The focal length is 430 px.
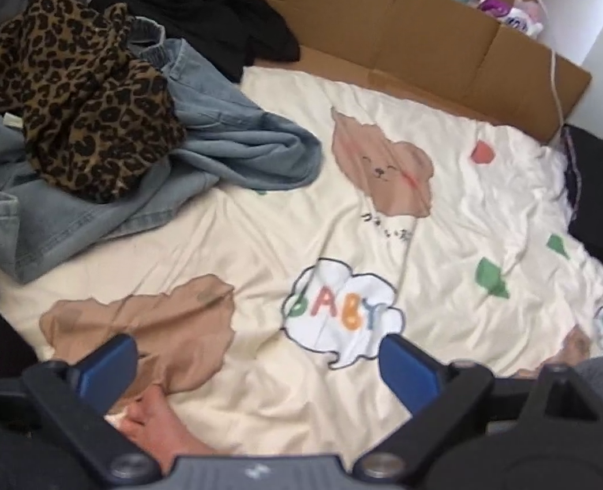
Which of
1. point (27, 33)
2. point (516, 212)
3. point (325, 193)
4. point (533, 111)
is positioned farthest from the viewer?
point (533, 111)

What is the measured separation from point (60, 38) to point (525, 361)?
725 millimetres

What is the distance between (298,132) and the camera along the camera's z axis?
23.46 inches

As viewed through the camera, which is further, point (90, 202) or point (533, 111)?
point (533, 111)

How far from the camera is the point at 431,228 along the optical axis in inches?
23.43

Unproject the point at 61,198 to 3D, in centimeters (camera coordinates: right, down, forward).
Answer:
(-27.2, -5.3, 42.8)

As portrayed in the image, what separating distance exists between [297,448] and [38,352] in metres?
0.281

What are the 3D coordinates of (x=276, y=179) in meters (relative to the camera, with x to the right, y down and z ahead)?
(-0.033, -0.087, 0.567)

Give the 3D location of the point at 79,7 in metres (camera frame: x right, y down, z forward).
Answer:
(-0.281, -0.311, 0.437)

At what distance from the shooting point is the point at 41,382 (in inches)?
3.06

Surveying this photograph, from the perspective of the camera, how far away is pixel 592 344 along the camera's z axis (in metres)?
0.550

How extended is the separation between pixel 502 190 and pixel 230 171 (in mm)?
472

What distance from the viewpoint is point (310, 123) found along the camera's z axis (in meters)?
0.651

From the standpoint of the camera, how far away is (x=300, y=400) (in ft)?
1.340

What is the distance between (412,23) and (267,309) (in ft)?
2.074

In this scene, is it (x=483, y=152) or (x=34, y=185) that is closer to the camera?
(x=34, y=185)

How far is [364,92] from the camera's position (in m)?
0.746

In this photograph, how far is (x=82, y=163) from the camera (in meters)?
0.417

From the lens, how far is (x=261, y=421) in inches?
15.35

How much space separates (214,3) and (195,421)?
68.7 centimetres

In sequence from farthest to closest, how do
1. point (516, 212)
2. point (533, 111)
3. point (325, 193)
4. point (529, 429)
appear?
point (533, 111), point (516, 212), point (325, 193), point (529, 429)

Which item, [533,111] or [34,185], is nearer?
[34,185]

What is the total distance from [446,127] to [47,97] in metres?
0.659
